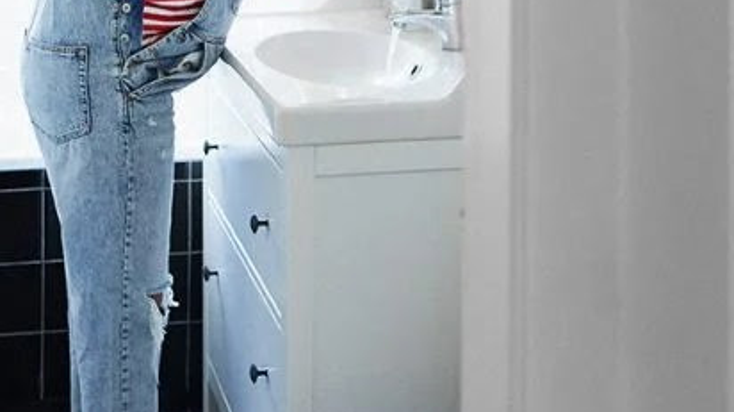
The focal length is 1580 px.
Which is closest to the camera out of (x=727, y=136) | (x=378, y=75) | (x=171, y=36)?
(x=727, y=136)

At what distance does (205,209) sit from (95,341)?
68 cm

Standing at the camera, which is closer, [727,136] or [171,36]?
[727,136]

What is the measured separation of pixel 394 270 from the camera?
2372mm

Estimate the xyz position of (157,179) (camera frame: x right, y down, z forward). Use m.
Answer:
(-0.33, -0.04, 2.50)

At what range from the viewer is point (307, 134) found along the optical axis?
7.46 feet

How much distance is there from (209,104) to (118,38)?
675mm

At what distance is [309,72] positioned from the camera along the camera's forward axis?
298 centimetres

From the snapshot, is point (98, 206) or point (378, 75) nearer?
point (98, 206)

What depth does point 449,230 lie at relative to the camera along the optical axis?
239cm

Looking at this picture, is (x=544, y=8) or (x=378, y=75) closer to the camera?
(x=544, y=8)

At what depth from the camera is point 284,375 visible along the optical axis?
2359 millimetres

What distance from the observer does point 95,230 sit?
250 cm

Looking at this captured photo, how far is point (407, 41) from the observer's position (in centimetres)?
296

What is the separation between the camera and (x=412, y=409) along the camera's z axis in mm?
2404

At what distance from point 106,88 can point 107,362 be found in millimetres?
458

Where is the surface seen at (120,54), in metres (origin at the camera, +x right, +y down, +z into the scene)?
(-0.38, -0.23, 2.43)

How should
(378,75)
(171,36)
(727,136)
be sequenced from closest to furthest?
(727,136) < (171,36) < (378,75)

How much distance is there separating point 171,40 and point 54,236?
0.99 m

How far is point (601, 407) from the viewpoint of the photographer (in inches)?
42.8

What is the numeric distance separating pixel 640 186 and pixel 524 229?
0.28ft

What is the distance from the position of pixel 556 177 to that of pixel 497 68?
89mm

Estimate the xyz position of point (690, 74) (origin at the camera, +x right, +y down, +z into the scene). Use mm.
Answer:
(207, -85, 1015)
